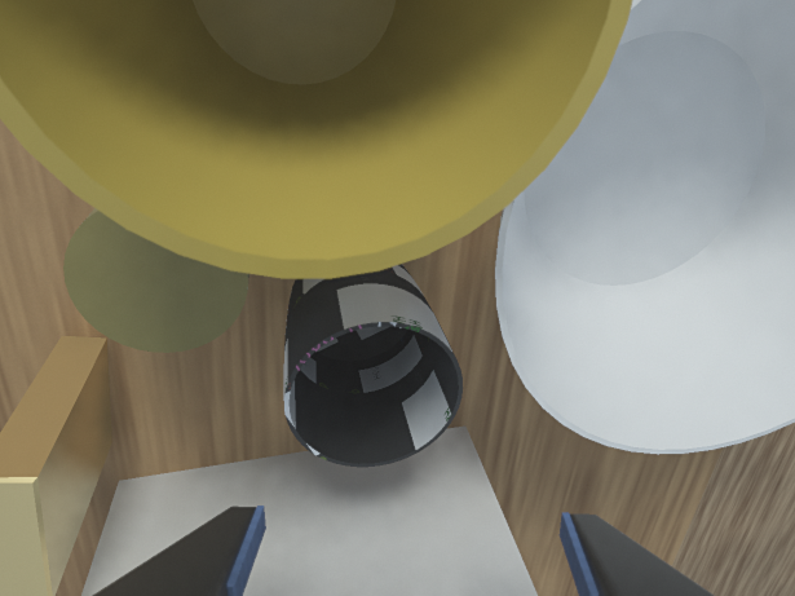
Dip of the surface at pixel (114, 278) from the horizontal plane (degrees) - 0 deg
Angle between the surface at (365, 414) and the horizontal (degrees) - 89 deg
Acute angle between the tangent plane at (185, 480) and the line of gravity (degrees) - 0 deg
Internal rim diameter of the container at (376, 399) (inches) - 1.7 inches
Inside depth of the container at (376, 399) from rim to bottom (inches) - 1.8 inches
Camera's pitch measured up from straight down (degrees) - 30 deg
